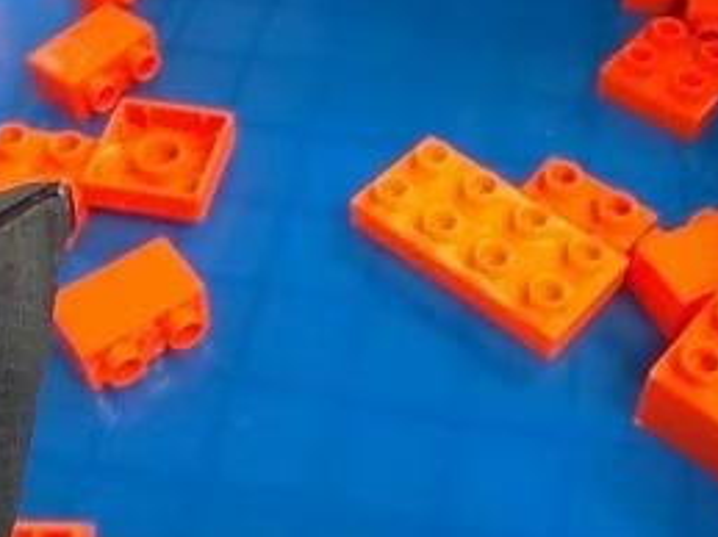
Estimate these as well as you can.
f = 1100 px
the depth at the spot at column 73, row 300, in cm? Looks like 23.6 centimeters.
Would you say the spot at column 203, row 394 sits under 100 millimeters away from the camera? no
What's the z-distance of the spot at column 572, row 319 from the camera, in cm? About 24.2 centimeters.
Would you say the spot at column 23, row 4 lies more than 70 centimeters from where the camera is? no
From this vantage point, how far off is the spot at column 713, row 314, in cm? Somewhere near 22.8 centimeters.
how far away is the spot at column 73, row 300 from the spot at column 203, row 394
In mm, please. Around 34 millimeters, point to point.
